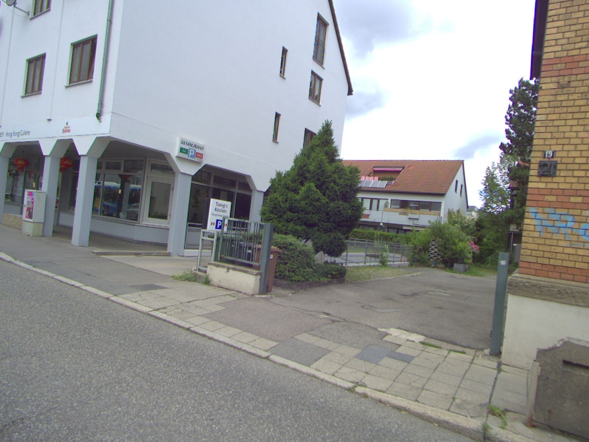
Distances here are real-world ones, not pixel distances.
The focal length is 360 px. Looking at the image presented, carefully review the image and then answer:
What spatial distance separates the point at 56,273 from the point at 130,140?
458 cm

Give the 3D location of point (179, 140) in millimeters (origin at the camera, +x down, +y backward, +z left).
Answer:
(-2478, -11998, 3691)

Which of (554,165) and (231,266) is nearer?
(554,165)

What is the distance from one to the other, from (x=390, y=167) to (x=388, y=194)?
5.71m

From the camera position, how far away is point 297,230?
957 cm

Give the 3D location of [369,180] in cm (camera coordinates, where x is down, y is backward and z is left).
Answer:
(-425, -3948, -827)

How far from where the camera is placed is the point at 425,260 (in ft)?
67.7

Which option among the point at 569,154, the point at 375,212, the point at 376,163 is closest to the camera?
the point at 569,154

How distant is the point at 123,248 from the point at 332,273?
700 centimetres

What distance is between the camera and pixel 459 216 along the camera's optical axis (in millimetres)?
25388

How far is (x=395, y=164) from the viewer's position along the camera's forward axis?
42061 mm

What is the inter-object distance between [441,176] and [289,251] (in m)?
32.5

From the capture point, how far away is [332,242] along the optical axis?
9.59 m

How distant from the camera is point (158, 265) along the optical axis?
986cm

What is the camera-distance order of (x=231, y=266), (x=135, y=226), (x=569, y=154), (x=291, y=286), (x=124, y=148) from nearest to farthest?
(x=569, y=154), (x=231, y=266), (x=291, y=286), (x=124, y=148), (x=135, y=226)

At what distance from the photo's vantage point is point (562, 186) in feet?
14.4

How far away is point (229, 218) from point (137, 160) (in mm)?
7073

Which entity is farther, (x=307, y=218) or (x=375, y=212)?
(x=375, y=212)

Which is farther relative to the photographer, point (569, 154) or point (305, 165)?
point (305, 165)

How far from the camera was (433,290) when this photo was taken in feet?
37.2

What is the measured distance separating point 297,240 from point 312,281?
1.03m

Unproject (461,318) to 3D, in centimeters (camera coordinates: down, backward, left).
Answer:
(183, -688, -324)

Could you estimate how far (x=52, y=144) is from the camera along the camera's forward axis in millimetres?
12212
